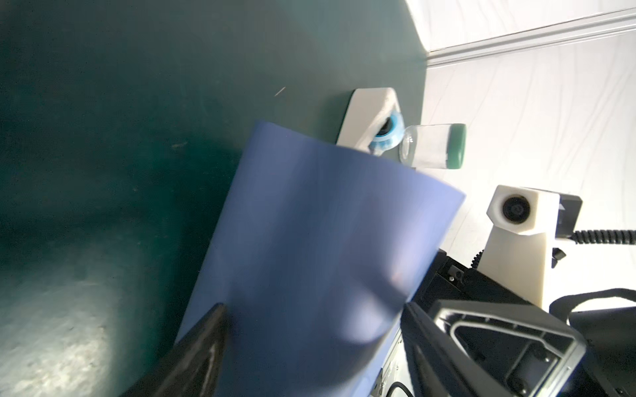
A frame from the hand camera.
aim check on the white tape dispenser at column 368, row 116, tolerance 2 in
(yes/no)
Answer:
no
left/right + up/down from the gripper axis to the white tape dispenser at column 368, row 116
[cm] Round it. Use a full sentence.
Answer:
The alignment correction needed for the white tape dispenser at column 368, row 116 in the tool frame is 7 cm to the right and 4 cm up.
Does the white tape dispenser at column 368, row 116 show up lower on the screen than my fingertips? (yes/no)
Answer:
No.
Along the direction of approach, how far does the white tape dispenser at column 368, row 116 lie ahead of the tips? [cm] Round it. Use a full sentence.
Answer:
The white tape dispenser at column 368, row 116 lies ahead of the gripper tips, along the gripper axis, by 21 cm.
